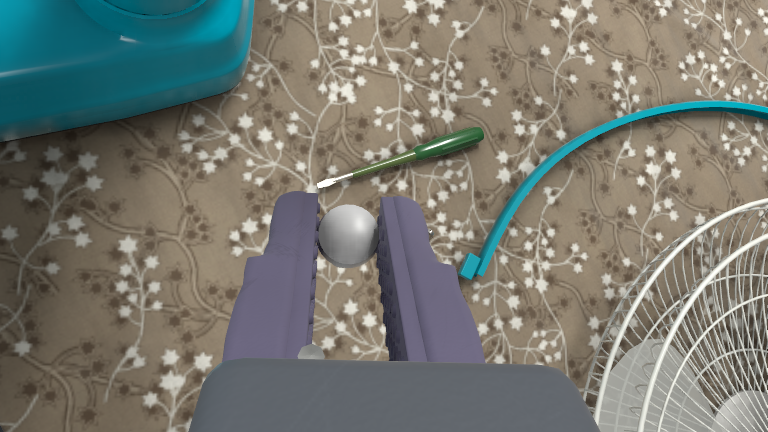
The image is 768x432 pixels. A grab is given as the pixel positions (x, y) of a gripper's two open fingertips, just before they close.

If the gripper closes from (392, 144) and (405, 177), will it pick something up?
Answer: Yes

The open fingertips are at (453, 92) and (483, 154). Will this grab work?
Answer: No

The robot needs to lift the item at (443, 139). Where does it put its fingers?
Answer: [[395, 141], [408, 178]]

